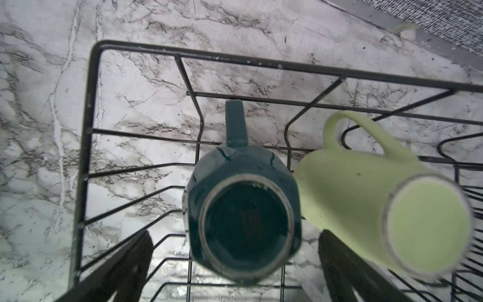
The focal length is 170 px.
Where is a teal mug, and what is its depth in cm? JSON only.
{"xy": [240, 195], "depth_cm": 8.2}
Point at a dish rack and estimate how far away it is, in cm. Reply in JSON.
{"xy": [113, 45], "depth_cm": 10.0}
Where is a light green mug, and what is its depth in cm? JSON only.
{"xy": [396, 211], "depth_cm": 9.5}
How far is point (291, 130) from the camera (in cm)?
22.7
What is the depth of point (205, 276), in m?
0.215
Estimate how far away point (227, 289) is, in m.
0.216
